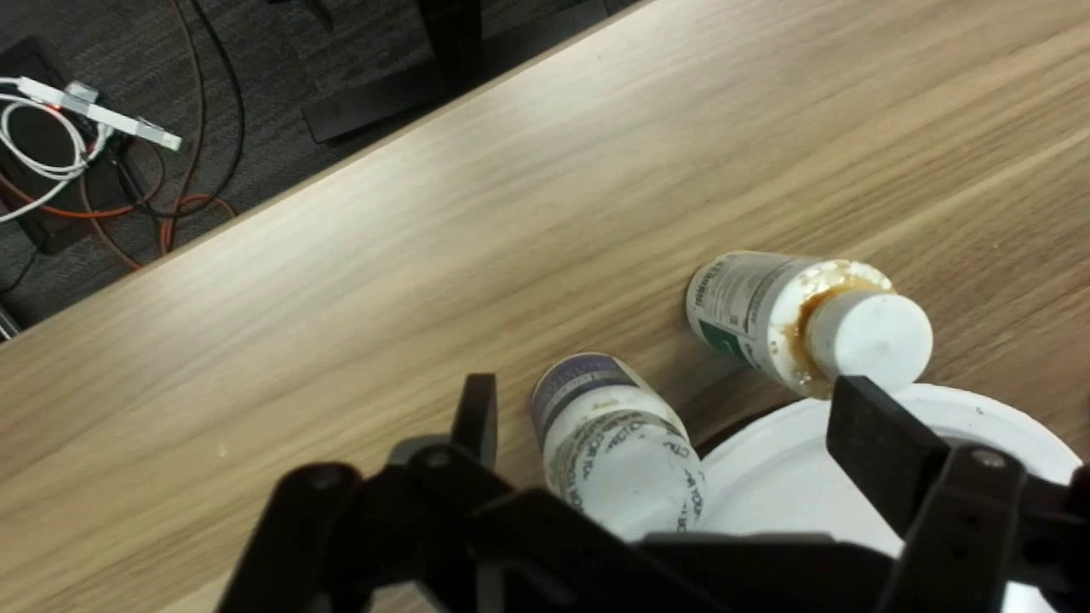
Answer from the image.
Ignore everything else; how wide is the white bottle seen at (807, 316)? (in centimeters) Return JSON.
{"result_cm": 3.9}
